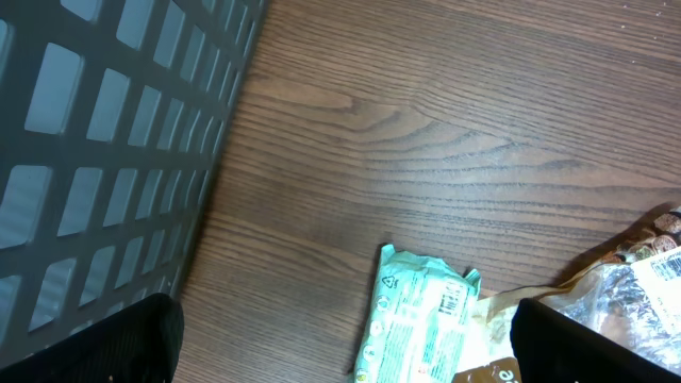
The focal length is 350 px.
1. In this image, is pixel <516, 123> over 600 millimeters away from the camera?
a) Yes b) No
b
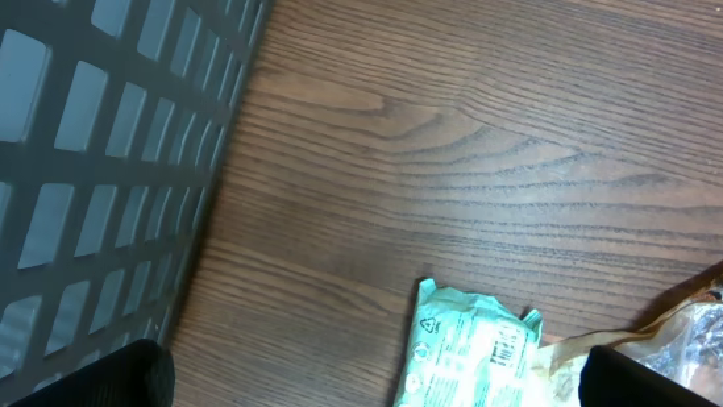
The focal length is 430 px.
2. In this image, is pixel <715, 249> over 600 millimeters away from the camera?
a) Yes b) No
b
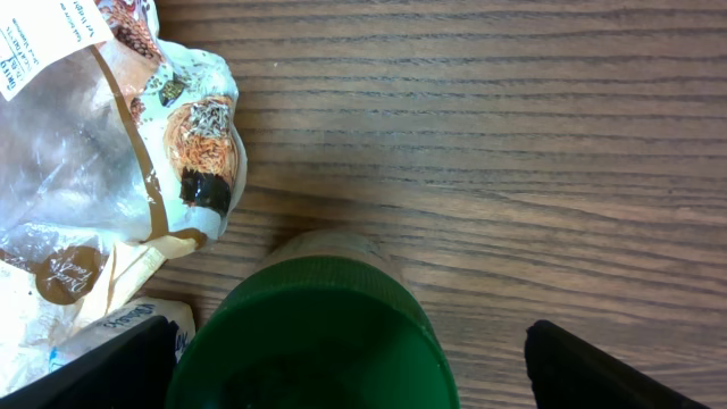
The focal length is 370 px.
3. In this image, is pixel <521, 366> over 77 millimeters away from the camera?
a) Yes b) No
a
